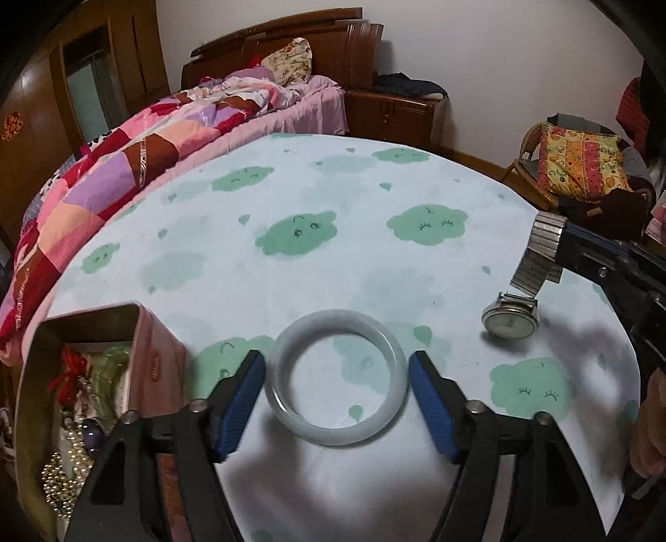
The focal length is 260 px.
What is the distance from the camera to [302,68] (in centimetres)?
108.8

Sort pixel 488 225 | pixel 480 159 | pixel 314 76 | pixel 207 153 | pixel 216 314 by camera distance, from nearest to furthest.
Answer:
1. pixel 216 314
2. pixel 488 225
3. pixel 207 153
4. pixel 314 76
5. pixel 480 159

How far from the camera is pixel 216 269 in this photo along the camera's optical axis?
17.9cm

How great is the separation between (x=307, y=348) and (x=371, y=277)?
63 millimetres

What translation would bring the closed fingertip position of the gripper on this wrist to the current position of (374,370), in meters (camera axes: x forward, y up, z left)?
(0.003, -0.010, -0.021)

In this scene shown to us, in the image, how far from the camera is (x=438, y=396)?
0.265 ft

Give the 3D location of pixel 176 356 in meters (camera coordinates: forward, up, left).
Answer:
(0.129, -0.041, 0.096)

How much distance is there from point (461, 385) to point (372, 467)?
0.065 m

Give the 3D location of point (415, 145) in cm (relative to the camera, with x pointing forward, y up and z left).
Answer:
(123.8, 79.9, -44.7)

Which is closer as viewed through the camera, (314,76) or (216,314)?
(216,314)

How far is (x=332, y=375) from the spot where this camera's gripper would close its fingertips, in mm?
12

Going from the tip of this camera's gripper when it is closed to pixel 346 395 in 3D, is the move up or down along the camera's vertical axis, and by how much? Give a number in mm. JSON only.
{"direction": "down", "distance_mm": 21}

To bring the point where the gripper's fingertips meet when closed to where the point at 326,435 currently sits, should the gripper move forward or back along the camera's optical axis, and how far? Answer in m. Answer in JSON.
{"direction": "back", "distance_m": 0.027}

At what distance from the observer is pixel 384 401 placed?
0.376 ft

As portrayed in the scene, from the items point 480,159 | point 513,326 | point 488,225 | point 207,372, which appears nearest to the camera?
point 513,326

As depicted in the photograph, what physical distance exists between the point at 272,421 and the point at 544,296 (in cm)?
20.2

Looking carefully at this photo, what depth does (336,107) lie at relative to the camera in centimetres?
117.7

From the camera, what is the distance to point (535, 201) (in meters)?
0.760

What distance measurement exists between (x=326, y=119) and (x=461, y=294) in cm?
135.0

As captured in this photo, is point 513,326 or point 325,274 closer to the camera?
point 513,326

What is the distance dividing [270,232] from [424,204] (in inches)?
5.31

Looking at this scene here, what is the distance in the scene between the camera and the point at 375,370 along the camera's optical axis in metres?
0.133

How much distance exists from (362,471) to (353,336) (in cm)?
7.6

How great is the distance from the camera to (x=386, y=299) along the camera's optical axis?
0.521 feet

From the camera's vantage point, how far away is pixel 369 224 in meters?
0.199

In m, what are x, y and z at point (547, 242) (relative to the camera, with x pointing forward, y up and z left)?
(0.081, 0.020, -0.092)

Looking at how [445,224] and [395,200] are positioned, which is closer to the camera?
[445,224]
